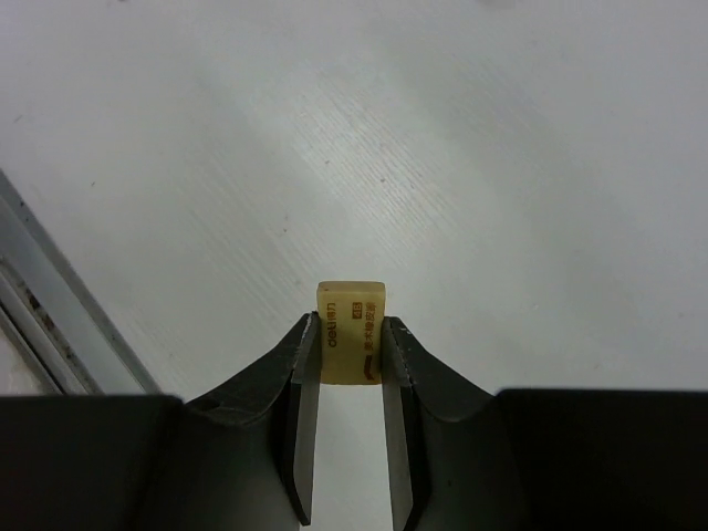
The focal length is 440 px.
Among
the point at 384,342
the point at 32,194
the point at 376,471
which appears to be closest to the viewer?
the point at 384,342

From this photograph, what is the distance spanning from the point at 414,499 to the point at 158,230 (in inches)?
10.20

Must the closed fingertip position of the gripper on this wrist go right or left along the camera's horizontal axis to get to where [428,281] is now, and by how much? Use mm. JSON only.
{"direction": "right", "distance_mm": 50}

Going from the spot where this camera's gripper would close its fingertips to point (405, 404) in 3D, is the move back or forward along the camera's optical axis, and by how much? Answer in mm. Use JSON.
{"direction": "back", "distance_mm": 71}

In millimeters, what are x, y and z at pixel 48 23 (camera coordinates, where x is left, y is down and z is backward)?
(214, -170, -305)

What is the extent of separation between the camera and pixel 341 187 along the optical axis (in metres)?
0.289

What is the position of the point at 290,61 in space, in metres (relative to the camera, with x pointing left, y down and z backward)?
(0.042, -0.142, -0.305)

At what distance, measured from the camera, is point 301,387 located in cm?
9.2

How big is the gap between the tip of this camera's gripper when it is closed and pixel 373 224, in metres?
0.145

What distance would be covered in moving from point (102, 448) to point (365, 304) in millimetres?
106

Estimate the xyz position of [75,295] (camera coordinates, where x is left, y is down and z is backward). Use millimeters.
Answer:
(174, 20, -273)

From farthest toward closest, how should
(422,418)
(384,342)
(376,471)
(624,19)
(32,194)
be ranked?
(624,19), (32,194), (376,471), (384,342), (422,418)

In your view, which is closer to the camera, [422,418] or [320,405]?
[422,418]

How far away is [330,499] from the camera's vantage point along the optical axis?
0.254 metres

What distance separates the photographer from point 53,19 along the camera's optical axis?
0.306m

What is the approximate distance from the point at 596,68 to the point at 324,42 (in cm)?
19.7

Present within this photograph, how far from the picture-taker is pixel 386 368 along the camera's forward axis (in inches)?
4.66

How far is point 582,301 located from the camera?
27.9 centimetres

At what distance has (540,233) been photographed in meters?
0.287

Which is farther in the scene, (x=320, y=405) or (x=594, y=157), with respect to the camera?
(x=594, y=157)

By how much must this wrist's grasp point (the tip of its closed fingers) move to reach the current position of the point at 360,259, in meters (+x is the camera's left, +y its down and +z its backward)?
(-0.006, -0.024, -0.132)

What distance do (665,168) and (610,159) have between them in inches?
1.54

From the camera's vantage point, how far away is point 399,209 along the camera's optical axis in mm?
287

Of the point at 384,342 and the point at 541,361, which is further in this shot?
the point at 541,361

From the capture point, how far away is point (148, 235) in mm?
280

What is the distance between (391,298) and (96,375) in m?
0.188

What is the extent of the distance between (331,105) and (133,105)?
13.6 centimetres
